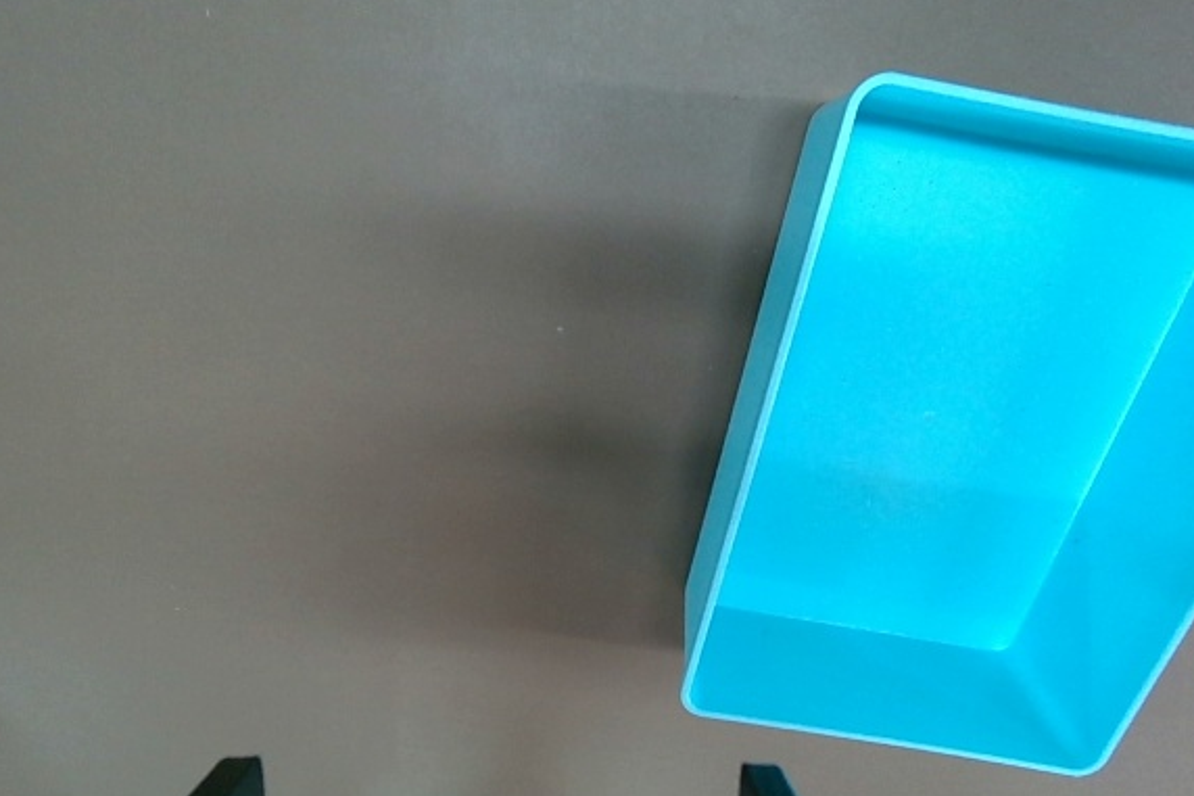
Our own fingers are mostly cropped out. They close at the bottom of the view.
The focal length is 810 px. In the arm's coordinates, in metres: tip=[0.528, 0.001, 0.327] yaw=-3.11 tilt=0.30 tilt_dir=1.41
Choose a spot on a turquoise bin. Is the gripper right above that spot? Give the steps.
Turquoise bin: at (963, 540)
Going straight down, the gripper lands at: (570, 362)
Offset right in the image ≈ 0.244 m
Offset up in the image ≈ -0.111 m
Image right, in the arm's axes = (cos(yaw), sin(yaw)) = (cos(-3.11), sin(-3.11)) = (-1.000, -0.032)
Image up, in the arm's axes = (-sin(yaw), cos(yaw)) = (0.032, -1.000)
Move = offset right · image right + offset up · image up = 0.244 · (-1.000, -0.032) + (-0.111) · (0.032, -1.000) = (-0.248, 0.103) m
New position = tip + move = (0.528, 0.001) + (-0.248, 0.103) = (0.280, 0.104) m
Distance to move = √((-0.248)² + 0.103²) = 0.269 m
Lined up (within 0.02 m)? 0.269 ≥ 0.02, so no
